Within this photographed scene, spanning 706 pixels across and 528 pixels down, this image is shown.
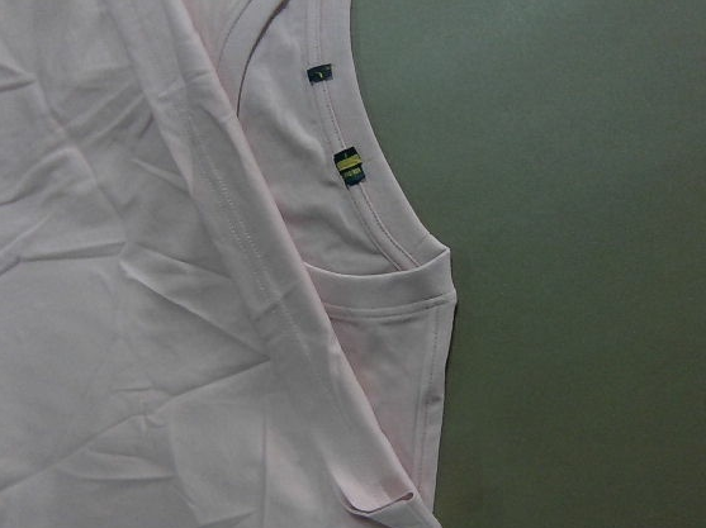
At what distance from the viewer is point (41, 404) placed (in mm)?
338

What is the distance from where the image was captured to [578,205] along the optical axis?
0.262 metres

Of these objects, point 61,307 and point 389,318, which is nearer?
point 389,318

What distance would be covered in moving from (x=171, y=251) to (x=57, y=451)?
0.437ft

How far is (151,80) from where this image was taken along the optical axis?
1.041 feet

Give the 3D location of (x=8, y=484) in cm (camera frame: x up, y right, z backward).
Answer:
(-12.7, -19.9, -34.2)

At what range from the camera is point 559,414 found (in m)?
0.262

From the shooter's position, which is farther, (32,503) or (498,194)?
(32,503)

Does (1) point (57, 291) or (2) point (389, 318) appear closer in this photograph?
(2) point (389, 318)

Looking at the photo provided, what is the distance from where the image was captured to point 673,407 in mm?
249

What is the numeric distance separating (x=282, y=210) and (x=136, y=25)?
0.433 feet

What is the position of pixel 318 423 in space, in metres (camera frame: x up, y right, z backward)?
(-0.080, -0.017, -0.293)

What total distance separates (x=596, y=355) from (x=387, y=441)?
0.344 feet

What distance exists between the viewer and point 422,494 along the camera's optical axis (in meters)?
0.278

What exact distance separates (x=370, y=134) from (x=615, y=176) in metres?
0.115

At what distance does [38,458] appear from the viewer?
337 millimetres

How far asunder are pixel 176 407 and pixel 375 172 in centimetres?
16.3

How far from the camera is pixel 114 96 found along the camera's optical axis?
0.328 m

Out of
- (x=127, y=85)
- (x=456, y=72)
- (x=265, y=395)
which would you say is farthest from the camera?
(x=127, y=85)

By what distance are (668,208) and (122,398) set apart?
0.290 meters

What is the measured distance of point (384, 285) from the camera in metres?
0.283

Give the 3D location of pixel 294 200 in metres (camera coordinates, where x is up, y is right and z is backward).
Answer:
(0.032, -0.030, -0.300)

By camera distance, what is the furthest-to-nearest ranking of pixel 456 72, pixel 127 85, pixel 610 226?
pixel 127 85, pixel 456 72, pixel 610 226
